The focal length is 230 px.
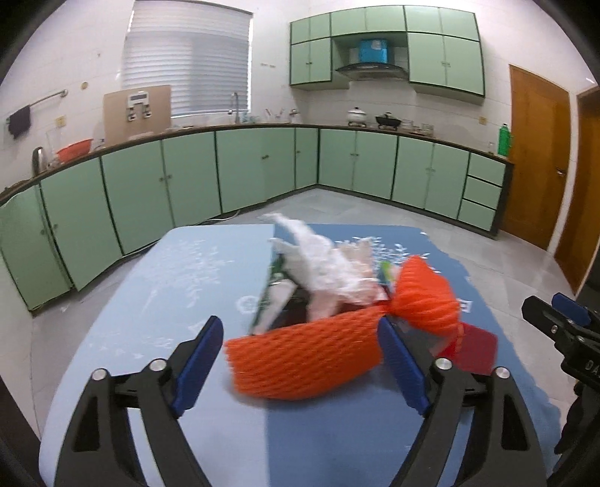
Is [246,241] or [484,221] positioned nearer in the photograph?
[246,241]

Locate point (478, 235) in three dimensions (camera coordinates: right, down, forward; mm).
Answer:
(1660, -183, 1663)

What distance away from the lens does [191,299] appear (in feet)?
0.92

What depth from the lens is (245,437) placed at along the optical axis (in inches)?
5.42

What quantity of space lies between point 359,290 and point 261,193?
1.97m

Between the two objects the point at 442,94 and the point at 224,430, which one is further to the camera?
the point at 442,94

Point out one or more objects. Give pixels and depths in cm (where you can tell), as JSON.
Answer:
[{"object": "orange foam net", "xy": [308, 359]}, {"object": "blue tablecloth", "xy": [210, 284], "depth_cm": 30.9}, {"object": "red packet", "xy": [476, 348], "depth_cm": 15.9}]

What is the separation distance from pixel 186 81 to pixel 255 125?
0.85 m

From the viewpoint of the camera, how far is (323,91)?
2.53m

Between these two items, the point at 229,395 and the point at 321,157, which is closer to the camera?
the point at 229,395

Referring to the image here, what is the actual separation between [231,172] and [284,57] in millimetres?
1911

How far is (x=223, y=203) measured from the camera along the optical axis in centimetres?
175.1

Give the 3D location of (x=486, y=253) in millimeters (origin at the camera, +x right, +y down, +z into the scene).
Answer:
(1480, -16, 1391)

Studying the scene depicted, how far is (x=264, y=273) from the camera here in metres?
0.34

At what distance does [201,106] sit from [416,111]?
7.446 ft

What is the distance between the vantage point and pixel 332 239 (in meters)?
0.43

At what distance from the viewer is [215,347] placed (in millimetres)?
97

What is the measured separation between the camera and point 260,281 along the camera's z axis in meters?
0.32
